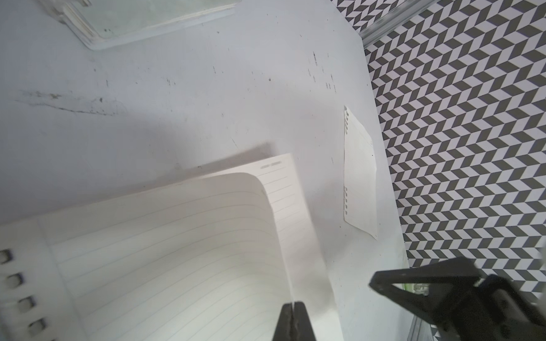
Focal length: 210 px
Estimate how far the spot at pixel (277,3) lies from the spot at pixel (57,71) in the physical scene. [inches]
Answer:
Around 10.6 inches.
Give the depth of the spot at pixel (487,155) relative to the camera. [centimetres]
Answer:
It's about 51.6 centimetres away.
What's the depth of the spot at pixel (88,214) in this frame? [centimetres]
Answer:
It's 10.3 centimetres away.
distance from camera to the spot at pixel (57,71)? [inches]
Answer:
It's 4.3 inches away.
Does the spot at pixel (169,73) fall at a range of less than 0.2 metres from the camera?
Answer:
yep
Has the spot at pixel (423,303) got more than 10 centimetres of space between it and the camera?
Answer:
yep
